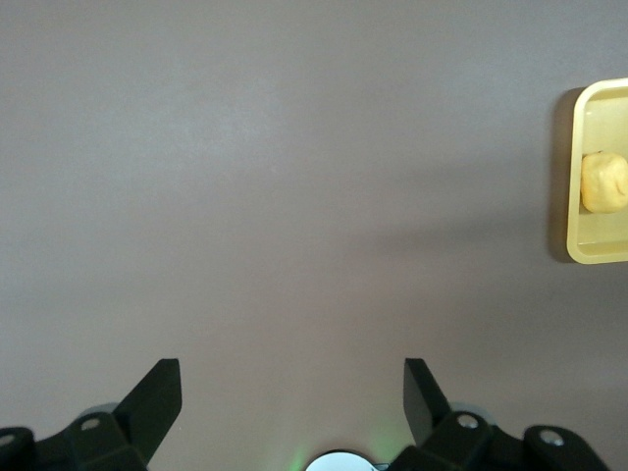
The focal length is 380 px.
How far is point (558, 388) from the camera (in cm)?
62.4
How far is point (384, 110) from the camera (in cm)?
55.5
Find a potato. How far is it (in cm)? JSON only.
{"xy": [603, 183], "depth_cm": 52.2}
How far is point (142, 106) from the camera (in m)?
0.571
